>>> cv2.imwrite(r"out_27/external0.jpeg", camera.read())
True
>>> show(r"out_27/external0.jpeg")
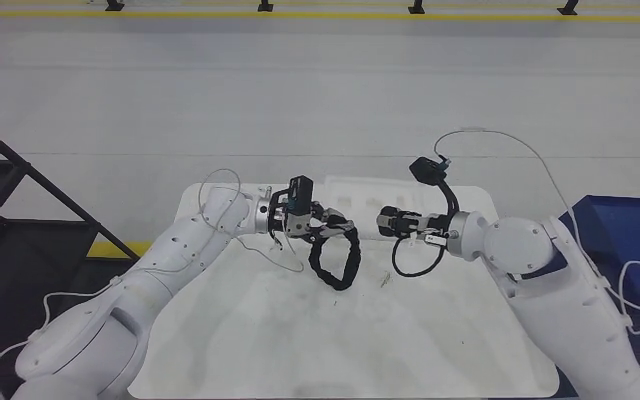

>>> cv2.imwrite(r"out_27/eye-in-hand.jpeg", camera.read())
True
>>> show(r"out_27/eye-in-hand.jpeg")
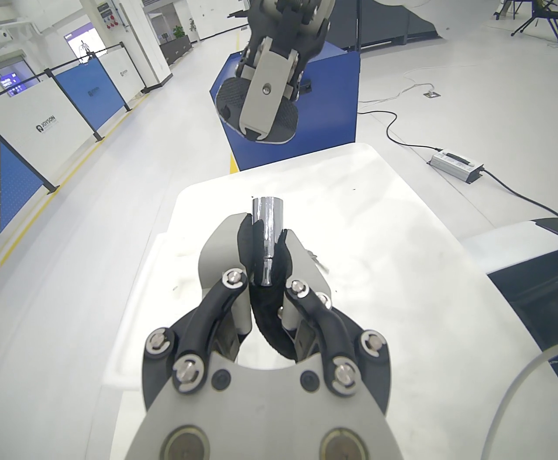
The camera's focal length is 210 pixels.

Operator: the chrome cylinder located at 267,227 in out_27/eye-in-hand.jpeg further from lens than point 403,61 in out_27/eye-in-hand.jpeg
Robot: no
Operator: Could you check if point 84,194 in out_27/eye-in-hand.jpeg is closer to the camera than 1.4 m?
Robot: no
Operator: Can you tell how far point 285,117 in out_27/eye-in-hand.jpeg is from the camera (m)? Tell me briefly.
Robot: Roughly 0.14 m.
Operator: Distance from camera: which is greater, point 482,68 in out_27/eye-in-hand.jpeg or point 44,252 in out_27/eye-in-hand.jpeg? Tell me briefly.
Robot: Point 482,68 in out_27/eye-in-hand.jpeg is more distant.
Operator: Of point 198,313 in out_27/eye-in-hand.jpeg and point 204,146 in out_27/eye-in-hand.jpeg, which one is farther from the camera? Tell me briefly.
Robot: That's point 204,146 in out_27/eye-in-hand.jpeg.
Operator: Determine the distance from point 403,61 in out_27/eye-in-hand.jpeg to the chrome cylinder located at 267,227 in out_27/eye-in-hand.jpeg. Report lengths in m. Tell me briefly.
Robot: 4.01 m
